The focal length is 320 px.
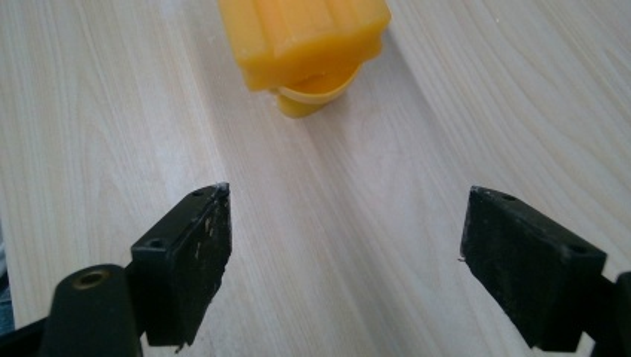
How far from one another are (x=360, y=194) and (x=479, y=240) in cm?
12.0

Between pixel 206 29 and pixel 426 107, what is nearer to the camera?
pixel 426 107

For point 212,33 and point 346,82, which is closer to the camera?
point 346,82

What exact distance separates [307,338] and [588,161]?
0.212 metres

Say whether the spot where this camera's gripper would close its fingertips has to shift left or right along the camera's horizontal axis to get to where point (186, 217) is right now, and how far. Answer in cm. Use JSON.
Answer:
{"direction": "left", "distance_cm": 3.9}

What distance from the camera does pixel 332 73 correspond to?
161 mm

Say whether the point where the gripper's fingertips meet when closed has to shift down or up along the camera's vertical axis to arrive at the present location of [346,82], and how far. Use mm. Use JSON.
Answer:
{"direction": "up", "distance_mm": 55}

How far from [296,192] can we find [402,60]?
0.122m

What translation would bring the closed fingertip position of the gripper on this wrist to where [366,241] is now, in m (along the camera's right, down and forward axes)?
(0.023, 0.033, 0.088)

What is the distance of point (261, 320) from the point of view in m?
0.190

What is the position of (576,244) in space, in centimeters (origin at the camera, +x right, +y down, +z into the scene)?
(5.3, 1.3, 6.5)

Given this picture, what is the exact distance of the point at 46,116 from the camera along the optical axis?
8.97 inches

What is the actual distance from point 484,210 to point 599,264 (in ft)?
0.092

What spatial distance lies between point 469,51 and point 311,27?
0.149m

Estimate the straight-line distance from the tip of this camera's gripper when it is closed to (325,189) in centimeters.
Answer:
9.7

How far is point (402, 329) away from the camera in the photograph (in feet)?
0.616

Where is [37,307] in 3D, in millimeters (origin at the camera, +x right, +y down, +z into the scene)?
(-168, 78, 195)

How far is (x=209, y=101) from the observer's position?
0.228 meters

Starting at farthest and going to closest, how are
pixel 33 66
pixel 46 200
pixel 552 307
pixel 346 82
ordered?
1. pixel 33 66
2. pixel 46 200
3. pixel 346 82
4. pixel 552 307

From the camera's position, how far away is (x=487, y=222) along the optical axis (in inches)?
3.42

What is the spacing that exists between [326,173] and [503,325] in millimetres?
138

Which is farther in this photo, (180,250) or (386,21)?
(386,21)

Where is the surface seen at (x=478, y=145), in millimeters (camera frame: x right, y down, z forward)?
(109, -22, 215)

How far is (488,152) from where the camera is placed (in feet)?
0.699

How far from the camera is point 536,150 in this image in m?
0.213

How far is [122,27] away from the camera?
0.246 meters

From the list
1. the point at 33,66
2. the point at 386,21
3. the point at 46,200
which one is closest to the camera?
the point at 386,21
